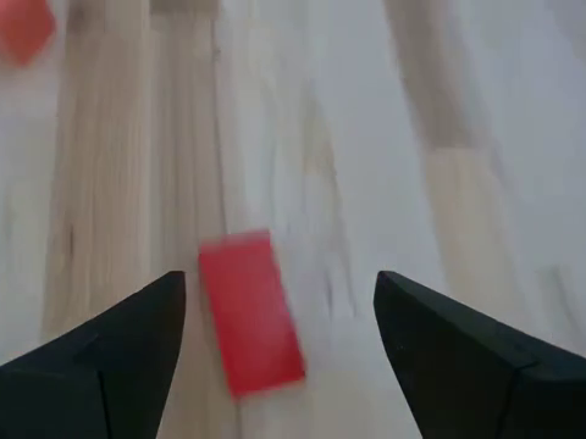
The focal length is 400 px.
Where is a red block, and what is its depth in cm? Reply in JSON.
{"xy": [238, 267], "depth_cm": 15.8}
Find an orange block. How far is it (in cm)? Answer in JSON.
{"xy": [11, 24], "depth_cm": 17.9}
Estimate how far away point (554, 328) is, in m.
0.173
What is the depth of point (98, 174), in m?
0.183
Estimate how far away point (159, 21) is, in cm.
21.2
